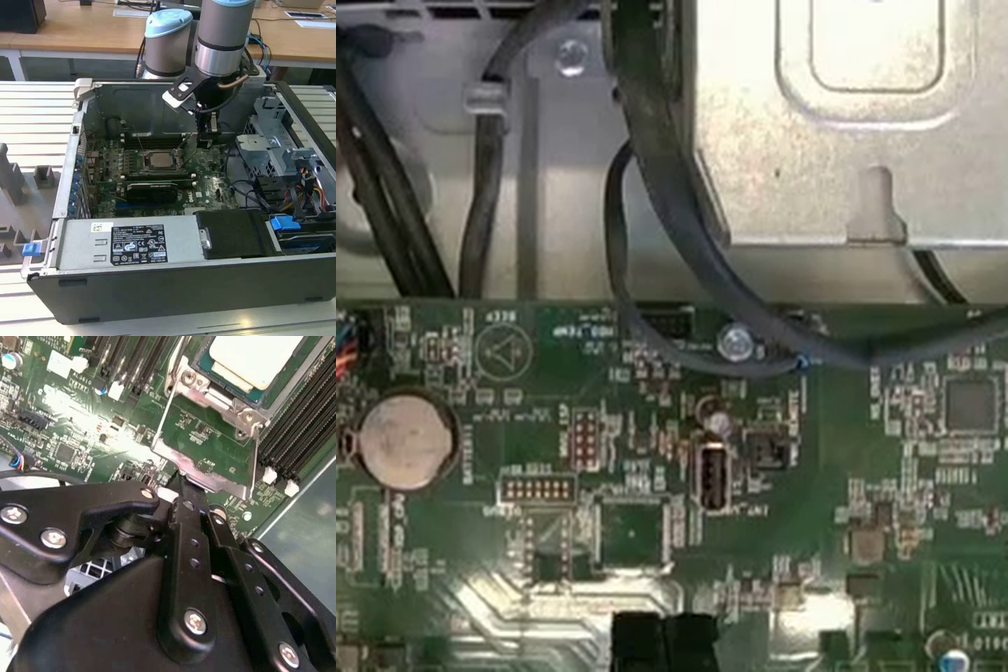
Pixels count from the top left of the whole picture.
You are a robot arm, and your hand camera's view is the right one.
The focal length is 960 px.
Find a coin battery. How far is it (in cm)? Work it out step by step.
Location: (407, 439)
Edges: (370, 475), (443, 401)
Apparent size = sqrt((443 - 370)^2 + (475 - 401)^2) = 104 px
Physical size: about 2.2 cm
Distance from the camera = focal length * physical size / apparent size = 960 * 2.2 / 104 = 20.3 cm
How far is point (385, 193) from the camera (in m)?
0.219
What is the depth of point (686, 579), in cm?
20.8
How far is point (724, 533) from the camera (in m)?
0.208
